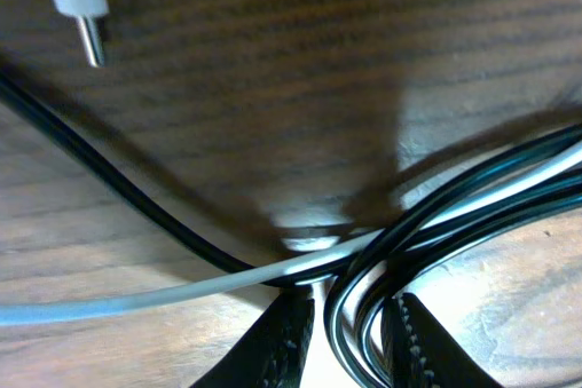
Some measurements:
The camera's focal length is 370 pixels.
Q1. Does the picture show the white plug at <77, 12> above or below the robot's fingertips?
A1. above

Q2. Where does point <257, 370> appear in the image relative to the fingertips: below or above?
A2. below

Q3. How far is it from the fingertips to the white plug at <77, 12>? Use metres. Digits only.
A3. 0.081

